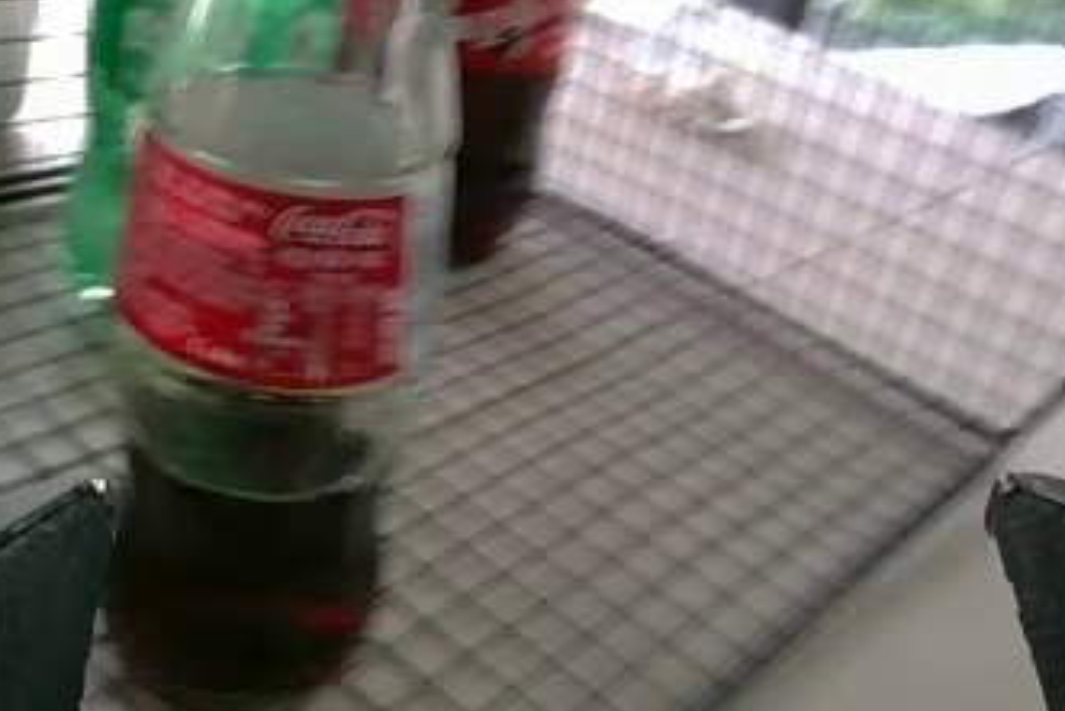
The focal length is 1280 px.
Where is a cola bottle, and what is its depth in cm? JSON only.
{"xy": [284, 242], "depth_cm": 19.9}
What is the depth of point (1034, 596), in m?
0.094
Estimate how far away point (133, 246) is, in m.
0.215
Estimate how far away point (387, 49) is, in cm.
19.7
